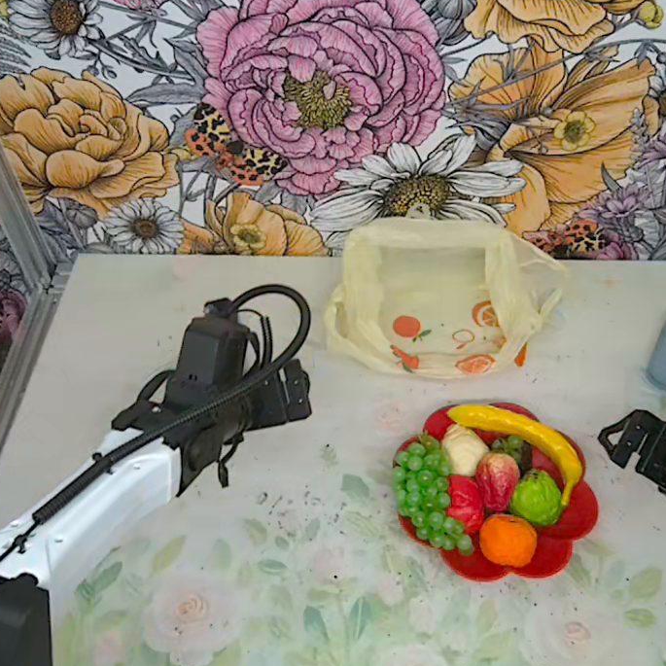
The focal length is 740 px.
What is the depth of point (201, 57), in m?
0.991
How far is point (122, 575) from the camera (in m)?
0.906
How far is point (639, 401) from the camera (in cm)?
107.0
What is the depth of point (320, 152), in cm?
110.7
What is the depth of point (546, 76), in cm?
101.9
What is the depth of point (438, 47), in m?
0.988
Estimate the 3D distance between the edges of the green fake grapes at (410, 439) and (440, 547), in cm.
13.6
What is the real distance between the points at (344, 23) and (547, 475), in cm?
63.6
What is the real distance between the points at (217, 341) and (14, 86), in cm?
60.7
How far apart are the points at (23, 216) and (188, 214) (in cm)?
25.3
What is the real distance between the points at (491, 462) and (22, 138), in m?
0.813
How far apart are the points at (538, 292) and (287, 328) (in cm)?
40.0
